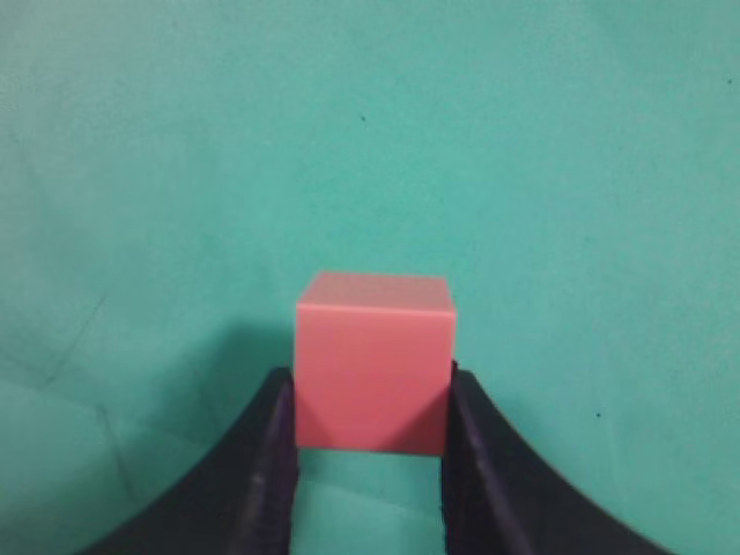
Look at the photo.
straight-line distance the spot at pixel (494, 90) to the spot at pixel (532, 227) (metres):
0.052
straight-line distance the spot at pixel (242, 522) to the spot at pixel (50, 47) (metres):
0.184
straight-line distance the spot at pixel (57, 491) to the spot at pixel (723, 251) (metres):
0.240
